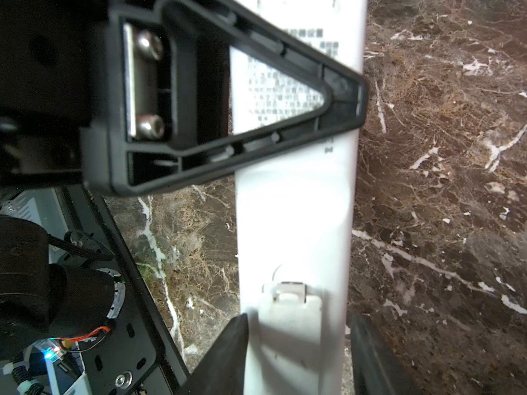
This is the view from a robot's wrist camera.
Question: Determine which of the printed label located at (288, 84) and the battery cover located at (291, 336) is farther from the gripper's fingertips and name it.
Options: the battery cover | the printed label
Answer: the printed label

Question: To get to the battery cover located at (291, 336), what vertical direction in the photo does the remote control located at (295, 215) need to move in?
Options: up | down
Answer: down

